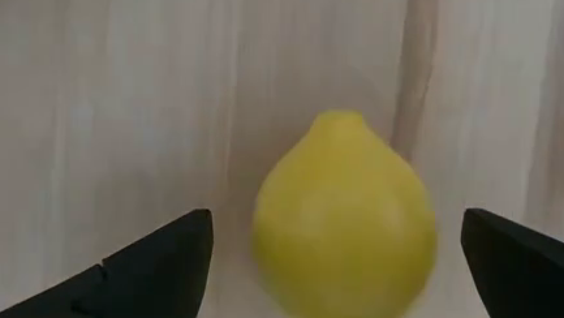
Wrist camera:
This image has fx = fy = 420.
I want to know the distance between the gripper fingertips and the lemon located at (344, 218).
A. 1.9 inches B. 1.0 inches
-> B
